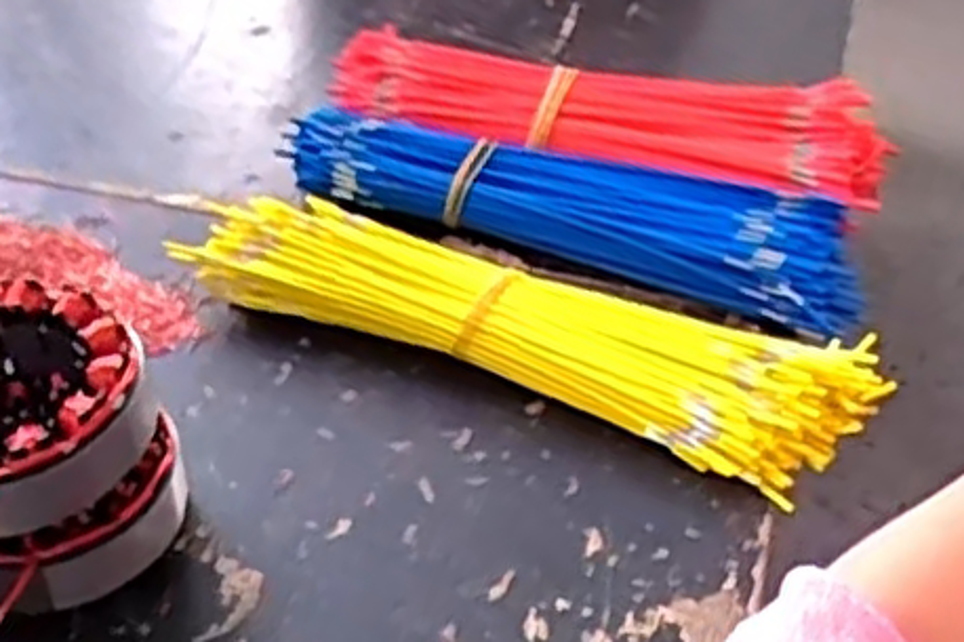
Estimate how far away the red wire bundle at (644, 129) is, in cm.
62.1
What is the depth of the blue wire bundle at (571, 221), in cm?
57.6
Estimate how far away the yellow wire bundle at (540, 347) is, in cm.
51.3
